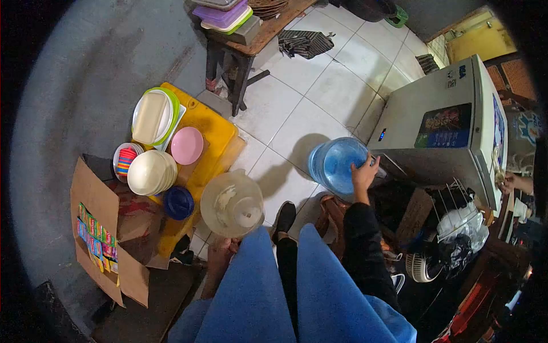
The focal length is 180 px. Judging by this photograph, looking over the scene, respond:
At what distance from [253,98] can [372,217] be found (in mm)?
961

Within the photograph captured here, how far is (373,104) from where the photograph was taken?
1069mm

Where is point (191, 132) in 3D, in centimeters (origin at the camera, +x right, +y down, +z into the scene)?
(-32.2, -16.5, 57.9)

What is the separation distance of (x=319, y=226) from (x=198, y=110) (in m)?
0.818

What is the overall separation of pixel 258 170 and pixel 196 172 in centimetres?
50.9

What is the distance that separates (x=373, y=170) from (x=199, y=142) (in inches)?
24.28

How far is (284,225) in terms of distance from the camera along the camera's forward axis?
3.631 ft

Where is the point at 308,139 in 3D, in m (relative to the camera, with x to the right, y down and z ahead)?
(0.180, -0.228, 1.037)

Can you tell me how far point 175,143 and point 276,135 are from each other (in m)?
0.636

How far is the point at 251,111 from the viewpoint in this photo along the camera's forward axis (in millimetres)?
1048

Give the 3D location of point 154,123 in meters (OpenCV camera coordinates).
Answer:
(-0.438, -0.189, 0.482)

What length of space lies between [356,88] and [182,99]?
1096mm

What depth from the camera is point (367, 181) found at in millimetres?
517

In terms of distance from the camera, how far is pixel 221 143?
0.609 m

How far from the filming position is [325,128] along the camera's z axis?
3.518 ft

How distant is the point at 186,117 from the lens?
580 mm

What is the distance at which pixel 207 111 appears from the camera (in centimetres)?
58.9

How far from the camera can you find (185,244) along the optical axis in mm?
1058
